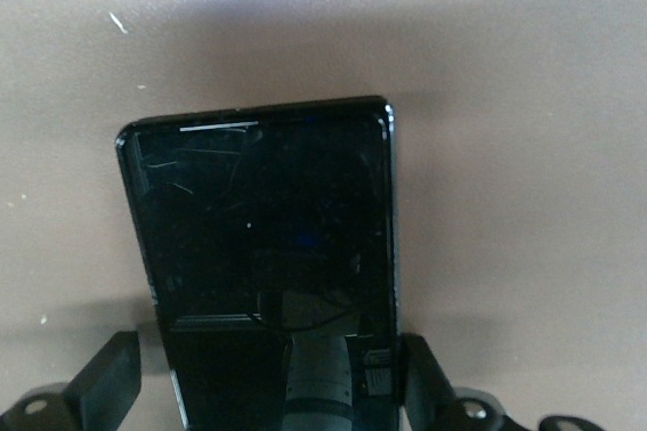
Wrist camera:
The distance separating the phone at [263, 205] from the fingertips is 73 millimeters.
